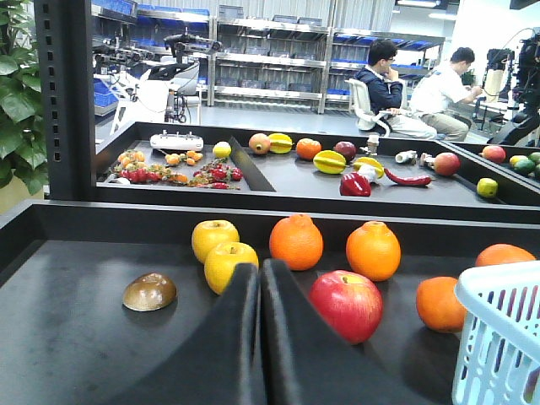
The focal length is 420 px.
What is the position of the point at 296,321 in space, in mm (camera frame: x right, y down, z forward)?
(6, 27, 83)

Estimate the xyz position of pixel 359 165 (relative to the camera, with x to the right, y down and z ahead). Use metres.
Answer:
(0.294, -0.064, 1.272)

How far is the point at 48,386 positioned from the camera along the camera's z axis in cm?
43.3

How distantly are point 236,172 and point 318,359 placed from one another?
1143mm

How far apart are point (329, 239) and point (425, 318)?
0.829 feet

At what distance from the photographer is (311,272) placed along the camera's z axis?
0.73 metres

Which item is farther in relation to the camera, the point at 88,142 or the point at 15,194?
the point at 15,194

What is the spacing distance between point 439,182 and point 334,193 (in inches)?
16.19

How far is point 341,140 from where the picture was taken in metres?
1.57

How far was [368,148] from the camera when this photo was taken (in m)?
1.49

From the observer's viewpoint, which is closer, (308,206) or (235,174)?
(308,206)

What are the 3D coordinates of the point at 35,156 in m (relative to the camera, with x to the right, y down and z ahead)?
(-1.140, -0.150, 2.069)

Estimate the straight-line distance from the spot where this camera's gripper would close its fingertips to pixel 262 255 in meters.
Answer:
0.65

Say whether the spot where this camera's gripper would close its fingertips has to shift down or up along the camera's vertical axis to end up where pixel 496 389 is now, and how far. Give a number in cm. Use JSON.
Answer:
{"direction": "down", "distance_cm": 15.7}

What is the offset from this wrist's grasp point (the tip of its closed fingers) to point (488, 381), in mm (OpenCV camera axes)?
(210, 153, 273)

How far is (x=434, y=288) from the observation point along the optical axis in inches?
22.94

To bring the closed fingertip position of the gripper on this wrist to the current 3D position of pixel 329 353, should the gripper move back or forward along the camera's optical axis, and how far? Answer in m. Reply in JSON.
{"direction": "back", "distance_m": 0.048}

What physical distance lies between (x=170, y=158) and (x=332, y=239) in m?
0.66

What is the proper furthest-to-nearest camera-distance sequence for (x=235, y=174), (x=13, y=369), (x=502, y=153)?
(x=502, y=153) > (x=235, y=174) > (x=13, y=369)

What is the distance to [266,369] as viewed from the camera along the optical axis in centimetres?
10.8

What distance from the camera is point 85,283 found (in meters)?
0.62

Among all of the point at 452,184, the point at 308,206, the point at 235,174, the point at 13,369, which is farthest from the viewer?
the point at 452,184

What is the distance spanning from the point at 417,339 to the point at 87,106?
2.203 ft

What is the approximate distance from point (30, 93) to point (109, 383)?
1.93 metres

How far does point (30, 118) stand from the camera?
6.913ft

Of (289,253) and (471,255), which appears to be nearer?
(289,253)

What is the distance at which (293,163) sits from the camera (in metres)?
1.42
